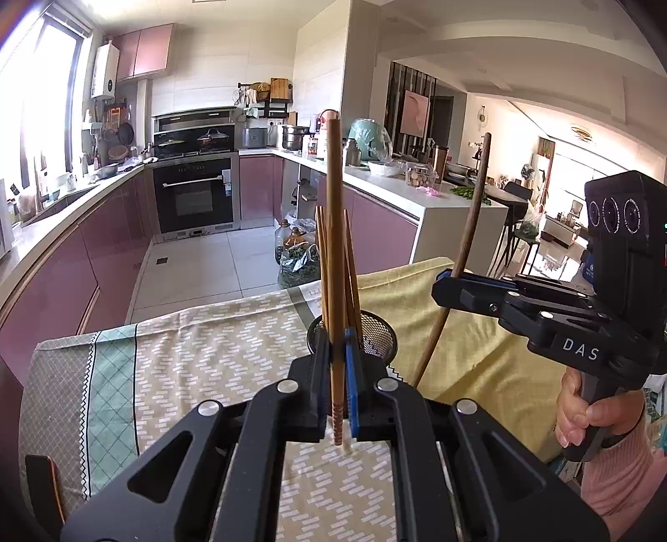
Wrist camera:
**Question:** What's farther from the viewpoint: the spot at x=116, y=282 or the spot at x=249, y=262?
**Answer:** the spot at x=249, y=262

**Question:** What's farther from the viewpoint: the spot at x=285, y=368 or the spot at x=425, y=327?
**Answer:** the spot at x=425, y=327

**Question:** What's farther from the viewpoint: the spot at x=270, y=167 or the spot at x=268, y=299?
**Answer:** the spot at x=270, y=167

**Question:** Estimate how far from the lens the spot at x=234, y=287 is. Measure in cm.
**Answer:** 163.7cm

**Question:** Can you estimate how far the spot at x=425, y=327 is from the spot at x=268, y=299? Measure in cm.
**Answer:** 26.6cm

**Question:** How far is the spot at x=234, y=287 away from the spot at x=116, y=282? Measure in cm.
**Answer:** 80.3cm

